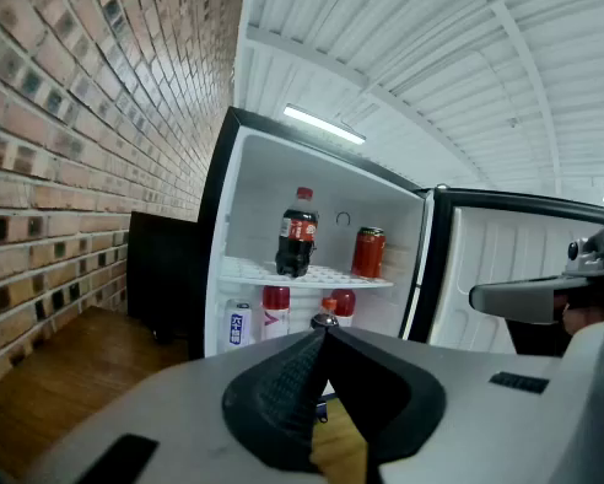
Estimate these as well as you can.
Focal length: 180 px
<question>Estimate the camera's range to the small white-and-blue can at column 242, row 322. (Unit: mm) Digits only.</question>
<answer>318</answer>
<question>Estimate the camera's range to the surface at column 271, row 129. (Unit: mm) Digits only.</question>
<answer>215</answer>
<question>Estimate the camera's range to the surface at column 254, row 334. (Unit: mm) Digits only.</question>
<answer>410</answer>
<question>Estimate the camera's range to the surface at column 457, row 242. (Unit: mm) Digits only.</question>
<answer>276</answer>
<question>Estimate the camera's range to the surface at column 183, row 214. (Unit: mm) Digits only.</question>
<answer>1310</answer>
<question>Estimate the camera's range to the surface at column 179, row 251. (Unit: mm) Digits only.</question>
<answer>516</answer>
